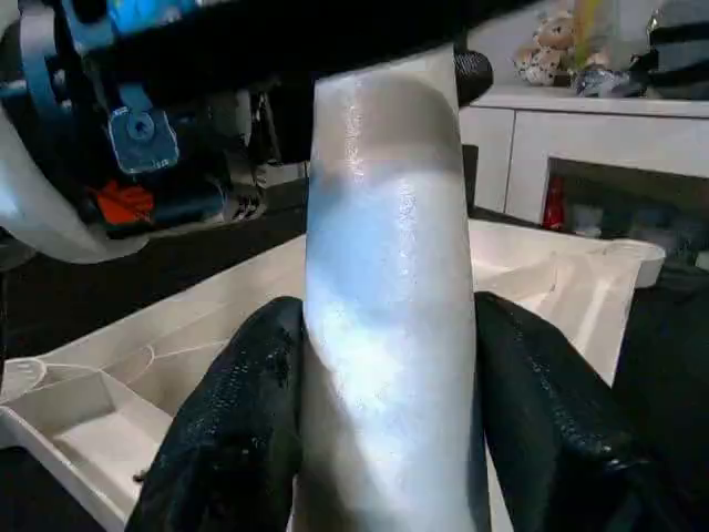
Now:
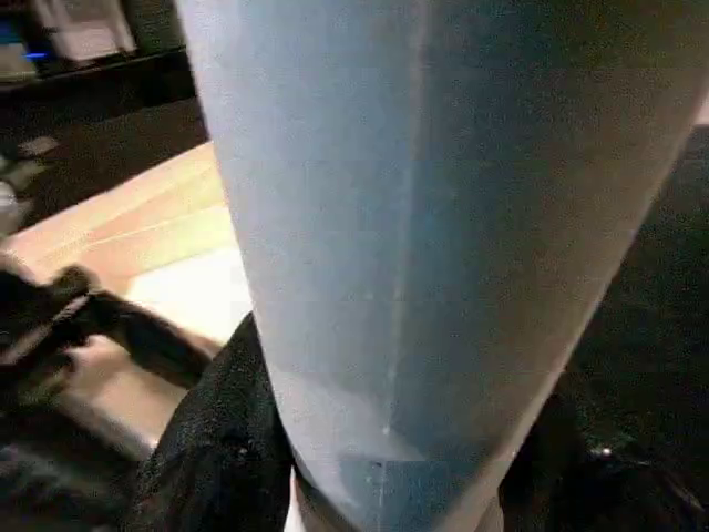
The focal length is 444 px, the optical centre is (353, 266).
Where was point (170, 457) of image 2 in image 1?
on the gripper
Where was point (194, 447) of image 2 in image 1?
on the gripper
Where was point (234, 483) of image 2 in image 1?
on the gripper
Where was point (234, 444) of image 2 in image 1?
on the gripper
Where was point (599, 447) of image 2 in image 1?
on the gripper
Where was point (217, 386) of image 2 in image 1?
on the gripper
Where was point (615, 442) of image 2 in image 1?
on the gripper
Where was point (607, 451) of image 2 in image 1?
on the gripper
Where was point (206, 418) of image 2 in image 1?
on the gripper
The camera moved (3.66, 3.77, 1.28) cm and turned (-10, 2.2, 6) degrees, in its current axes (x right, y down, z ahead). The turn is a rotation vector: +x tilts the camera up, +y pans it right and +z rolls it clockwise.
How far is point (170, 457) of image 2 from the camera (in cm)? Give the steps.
Same point in image 1: it moves with the camera, so can't triangulate
Depth ≈ 6.3 cm
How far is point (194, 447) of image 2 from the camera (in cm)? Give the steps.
Same point in image 1: it moves with the camera, so can't triangulate
Depth ≈ 6.4 cm
